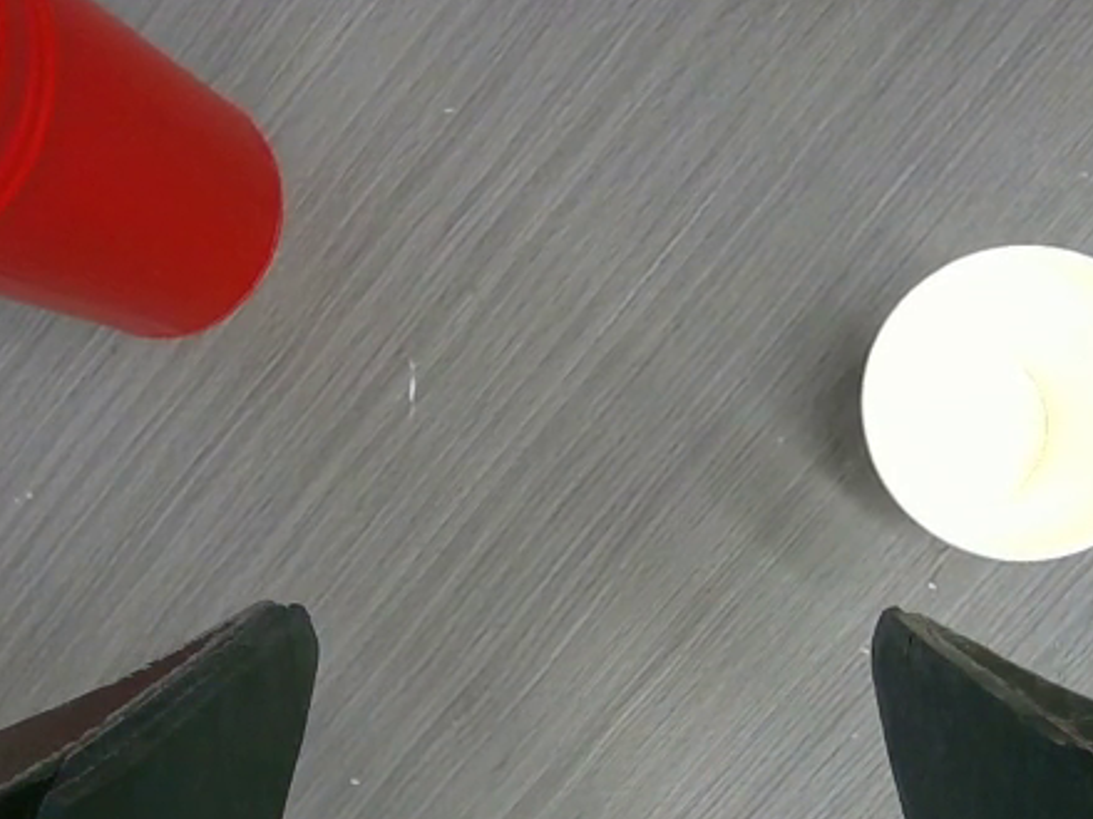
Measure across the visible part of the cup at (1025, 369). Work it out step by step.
True size ≈ 8.8 cm
Edges: (1025, 246), (1025, 562)
Apparent size = 562 − 246 = 316 px
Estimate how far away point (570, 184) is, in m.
0.381
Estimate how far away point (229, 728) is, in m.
0.117
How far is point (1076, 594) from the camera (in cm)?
35.7
